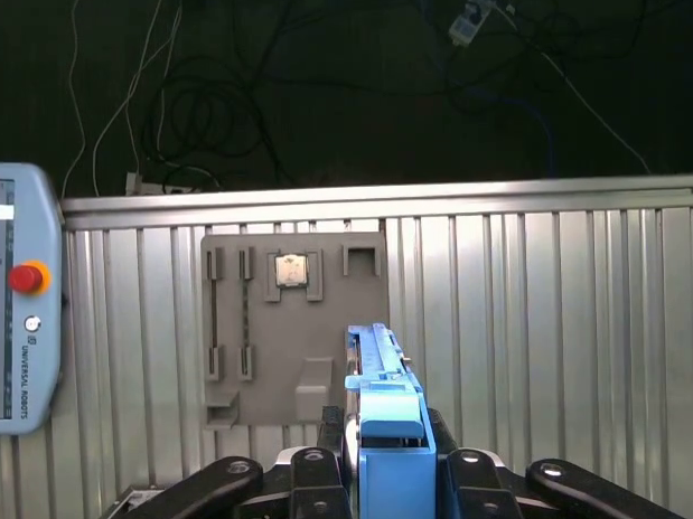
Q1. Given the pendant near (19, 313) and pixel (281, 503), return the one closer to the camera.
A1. pixel (281, 503)

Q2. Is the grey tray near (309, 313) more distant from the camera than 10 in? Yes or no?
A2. yes

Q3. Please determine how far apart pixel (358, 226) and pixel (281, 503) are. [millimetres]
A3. 420 mm

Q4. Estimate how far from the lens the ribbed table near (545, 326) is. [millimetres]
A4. 512 mm

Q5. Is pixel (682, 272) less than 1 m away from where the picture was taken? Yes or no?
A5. yes

